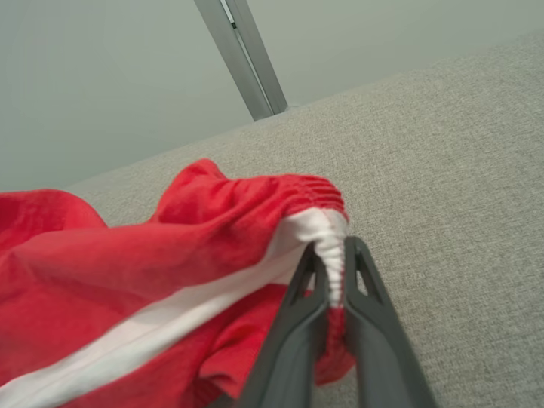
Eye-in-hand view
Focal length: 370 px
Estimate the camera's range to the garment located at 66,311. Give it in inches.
The garment located at 66,311 sits about 6 inches away.
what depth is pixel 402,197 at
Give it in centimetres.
The depth is 20 centimetres.
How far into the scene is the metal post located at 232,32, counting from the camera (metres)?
It's 0.58 metres away.
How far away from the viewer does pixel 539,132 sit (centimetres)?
About 20 centimetres from the camera.
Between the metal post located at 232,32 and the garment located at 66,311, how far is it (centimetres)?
It comes to 53 centimetres.
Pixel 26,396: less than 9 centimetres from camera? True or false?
False.
